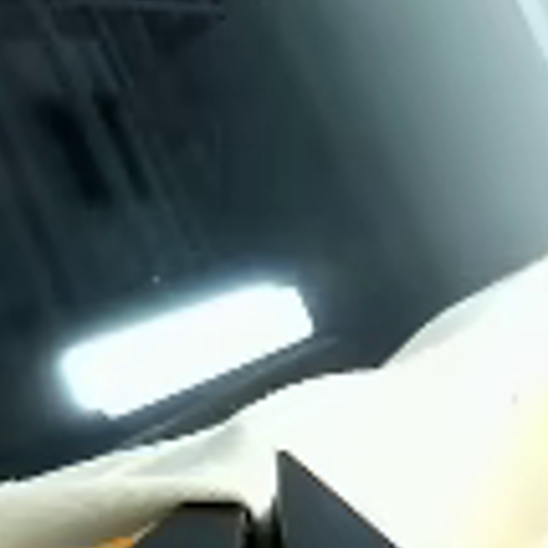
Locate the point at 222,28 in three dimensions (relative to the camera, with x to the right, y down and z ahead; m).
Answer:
(-0.027, -0.129, 0.652)

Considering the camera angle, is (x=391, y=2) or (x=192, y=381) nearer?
(x=192, y=381)

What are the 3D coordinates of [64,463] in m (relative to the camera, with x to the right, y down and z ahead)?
(-0.077, 0.069, 0.446)

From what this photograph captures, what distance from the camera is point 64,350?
18.46 inches

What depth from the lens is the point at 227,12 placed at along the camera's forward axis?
663mm

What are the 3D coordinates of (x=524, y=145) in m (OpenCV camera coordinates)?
(0.187, -0.096, 0.924)

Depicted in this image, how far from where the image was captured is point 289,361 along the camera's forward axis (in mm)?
585

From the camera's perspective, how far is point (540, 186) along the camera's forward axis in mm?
916

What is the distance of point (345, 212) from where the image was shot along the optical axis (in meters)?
0.681

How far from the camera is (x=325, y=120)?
0.702 metres

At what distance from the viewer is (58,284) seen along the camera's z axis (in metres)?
0.480

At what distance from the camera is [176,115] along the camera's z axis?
1.926 feet

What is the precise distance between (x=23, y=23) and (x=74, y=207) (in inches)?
3.38

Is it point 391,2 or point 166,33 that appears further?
point 391,2

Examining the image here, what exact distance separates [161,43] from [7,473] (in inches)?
10.03

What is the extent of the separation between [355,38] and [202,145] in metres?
0.213

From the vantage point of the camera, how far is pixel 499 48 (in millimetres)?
957

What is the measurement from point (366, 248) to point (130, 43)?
182 millimetres

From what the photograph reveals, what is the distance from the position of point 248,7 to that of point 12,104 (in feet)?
0.717

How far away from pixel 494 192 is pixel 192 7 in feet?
0.978
